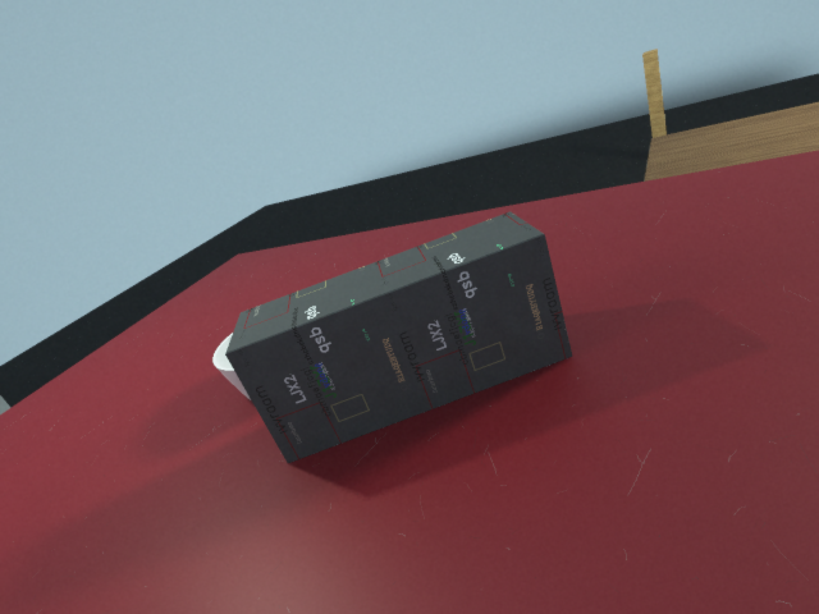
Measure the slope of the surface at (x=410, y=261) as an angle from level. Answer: 0 degrees
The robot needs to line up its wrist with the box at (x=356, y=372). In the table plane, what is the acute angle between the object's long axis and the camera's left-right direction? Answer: 9 degrees
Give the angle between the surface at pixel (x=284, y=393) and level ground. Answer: 90 degrees
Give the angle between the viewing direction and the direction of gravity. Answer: 65 degrees
